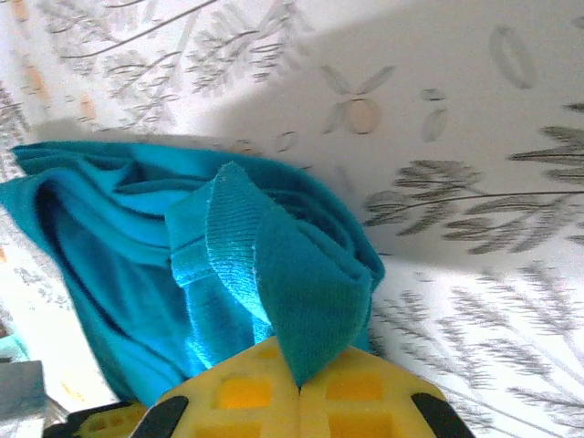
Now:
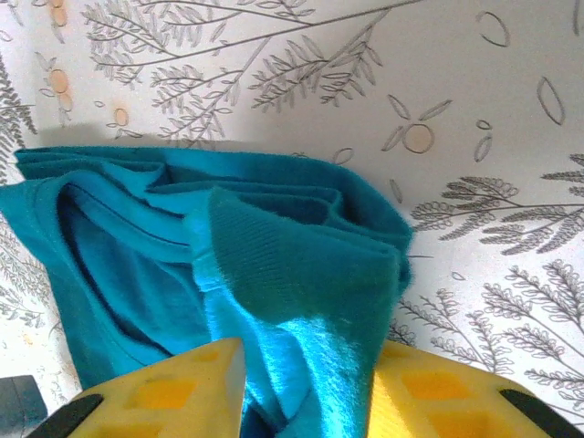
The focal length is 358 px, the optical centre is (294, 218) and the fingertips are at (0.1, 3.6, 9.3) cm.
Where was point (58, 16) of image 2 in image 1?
[20, 11]
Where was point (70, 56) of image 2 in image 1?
[37, 51]
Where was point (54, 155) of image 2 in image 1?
[43, 151]
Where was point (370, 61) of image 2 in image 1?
[299, 27]
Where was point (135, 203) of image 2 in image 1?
[107, 203]
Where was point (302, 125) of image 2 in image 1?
[242, 109]
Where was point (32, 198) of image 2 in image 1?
[18, 196]
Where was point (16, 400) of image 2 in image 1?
[18, 386]
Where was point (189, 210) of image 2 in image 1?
[155, 210]
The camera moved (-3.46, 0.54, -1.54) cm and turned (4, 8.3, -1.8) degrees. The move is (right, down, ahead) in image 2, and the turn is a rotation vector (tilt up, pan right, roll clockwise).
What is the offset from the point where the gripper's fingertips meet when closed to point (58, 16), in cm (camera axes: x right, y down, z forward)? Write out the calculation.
Match in image 1: (20, 11)
Lens distortion: small
With the camera's turn undone = (20, 11) rotated by (-4, -8.3, 1.8) degrees = (-52, 9)
Shift in x = -52 − 58 = -110 px
Pixels from centre = -52 − 294 = -346 px
Depth = (focal length × move right − pixels from centre × move ahead) / shift = (358 × (-3.46) − (-346) × (-1.54)) / (-110) = (-1238.68 − 532.84) / (-110) = -1771.52 / (-110) = 16.1 cm
Right of the camera ≈ -10.8 cm
Down from the camera ≈ -9.2 cm
Offset = (right, down, depth) − fingertips = (-10.8, -9.2, 16.1) − (0.1, 3.6, 9.3) = (-10.9, -12.8, 6.8) cm
Between the fingers? no
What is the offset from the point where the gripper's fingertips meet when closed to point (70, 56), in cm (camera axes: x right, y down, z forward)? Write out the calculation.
Match in image 1: (37, 51)
Lens distortion: small
With the camera's turn undone = (37, 51) rotated by (-4, -8.3, 1.8) degrees = (-35, 53)
Shift in x = -35 − 70 = -105 px
Pixels from centre = -35 − 294 = -329 px
Depth = (focal length × move right − pixels from centre × move ahead) / shift = (358 × (-3.46) − (-329) × (-1.54)) / (-105) = (-1238.68 − 506.66) / (-105) = -1745.34 / (-105) = 16.6 cm
Right of the camera ≈ -10.5 cm
Down from the camera ≈ -7.7 cm
Offset = (right, down, depth) − fingertips = (-10.5, -7.7, 16.6) − (0.1, 3.6, 9.3) = (-10.6, -11.3, 7.3) cm
Between the fingers? no
